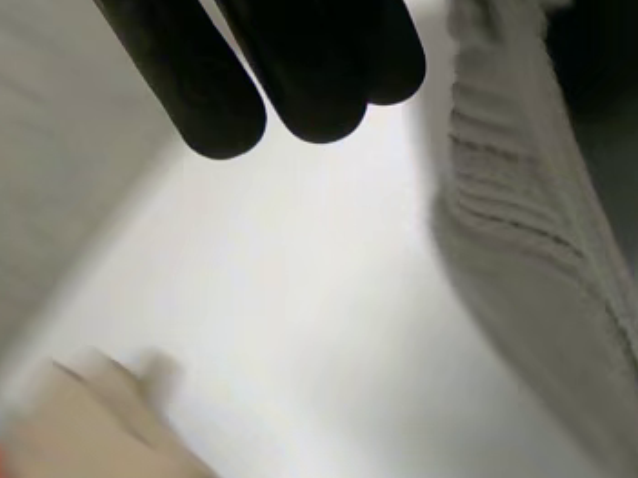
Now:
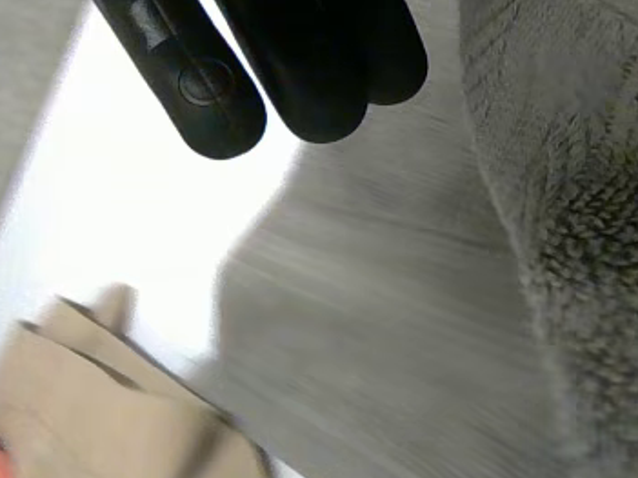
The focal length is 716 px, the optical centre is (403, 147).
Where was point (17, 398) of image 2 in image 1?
[36, 435]
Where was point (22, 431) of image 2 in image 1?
[35, 472]
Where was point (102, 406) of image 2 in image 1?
[112, 457]
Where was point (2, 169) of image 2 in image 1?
[87, 227]
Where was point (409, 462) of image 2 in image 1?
out of view
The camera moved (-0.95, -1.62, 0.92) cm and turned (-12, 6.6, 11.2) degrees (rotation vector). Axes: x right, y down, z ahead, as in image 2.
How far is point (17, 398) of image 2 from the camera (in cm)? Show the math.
Same point in image 1: (36, 435)
Lens distortion: small
Corrected for the turn = (36, 435) rotated by (12, -6.6, -11.2) degrees = (6, 356)
Parallax in y = 356 − 398 = -42 px
Pixels from centre = 356 − 147 = 209 px
Depth = (focal length × move down − pixels from centre × move ahead) ÷ parallax = (716 × (-1.62) − 209 × 0.92) ÷ (-42) = (-1159.92 − 192.28) ÷ (-42) = -1352.2 ÷ (-42) = 32.2 cm
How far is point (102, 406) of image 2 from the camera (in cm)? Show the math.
Same point in image 1: (112, 457)
Lens distortion: small
Corrected for the turn = (112, 457) rotated by (12, -6.6, -11.2) degrees = (88, 358)
Parallax in y = 358 − 406 = -48 px
Pixels from centre = 358 − 147 = 211 px
Depth = (focal length × move down − pixels from centre × move ahead) ÷ parallax = (716 × (-1.62) − 211 × 0.92) ÷ (-48) = (-1159.92 − 194.12) ÷ (-48) = -1354.04 ÷ (-48) = 28.2 cm
